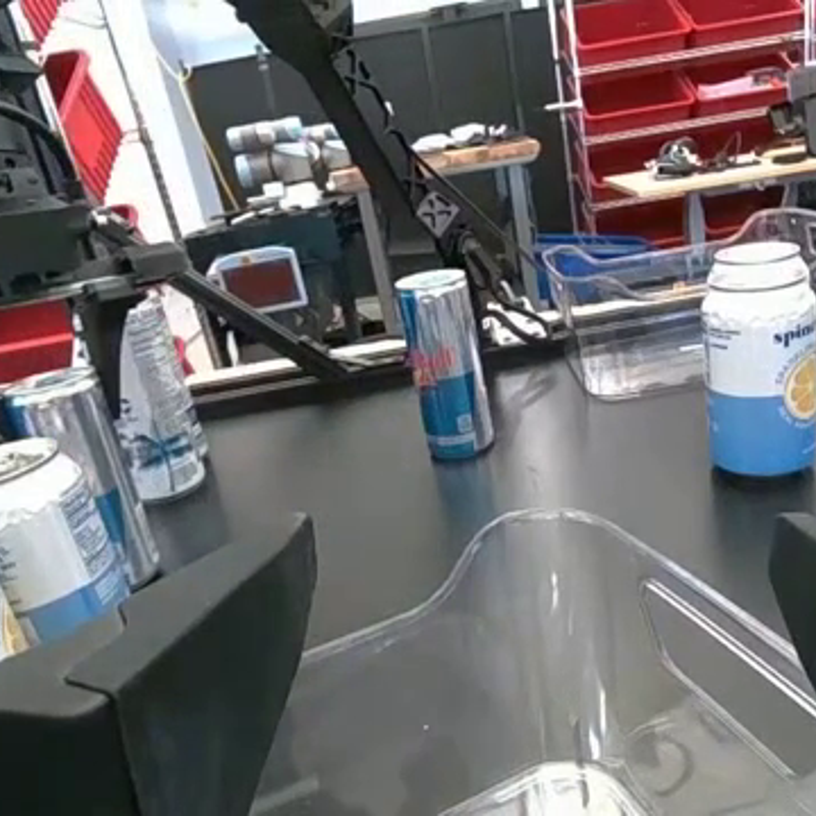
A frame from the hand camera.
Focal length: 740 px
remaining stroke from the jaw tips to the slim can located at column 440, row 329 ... 42.6 cm
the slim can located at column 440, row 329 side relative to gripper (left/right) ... left
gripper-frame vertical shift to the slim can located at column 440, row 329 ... down by 7.6 cm
